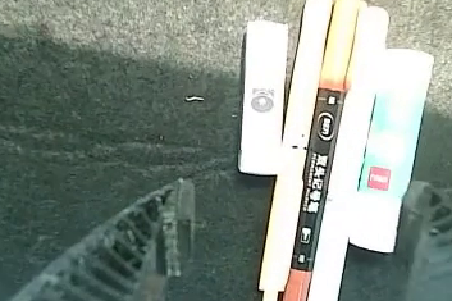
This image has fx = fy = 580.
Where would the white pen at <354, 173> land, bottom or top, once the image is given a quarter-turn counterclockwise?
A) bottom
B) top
B) top
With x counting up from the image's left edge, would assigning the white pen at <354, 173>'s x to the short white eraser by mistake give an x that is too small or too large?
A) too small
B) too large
B) too large
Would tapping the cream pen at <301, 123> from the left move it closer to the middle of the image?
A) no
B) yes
A) no
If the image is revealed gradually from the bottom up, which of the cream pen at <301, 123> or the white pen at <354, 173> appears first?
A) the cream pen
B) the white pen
B) the white pen
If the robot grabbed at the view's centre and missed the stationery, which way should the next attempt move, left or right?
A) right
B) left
A) right
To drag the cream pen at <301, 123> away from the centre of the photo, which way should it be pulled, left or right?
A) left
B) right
B) right
